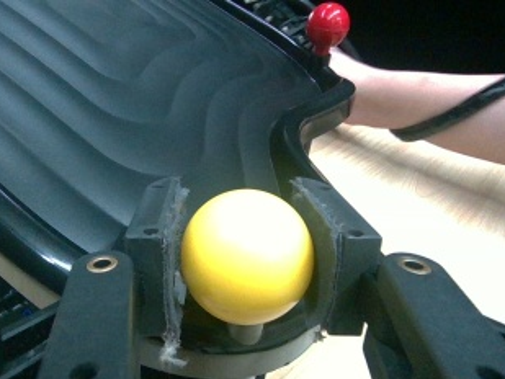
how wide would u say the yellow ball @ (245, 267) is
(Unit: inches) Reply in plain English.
Width-wise, the yellow ball @ (245, 267) comes in at 1.2 inches.
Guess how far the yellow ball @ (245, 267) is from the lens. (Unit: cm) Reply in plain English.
The z-distance from the camera to the yellow ball @ (245, 267) is 8.0 centimeters.
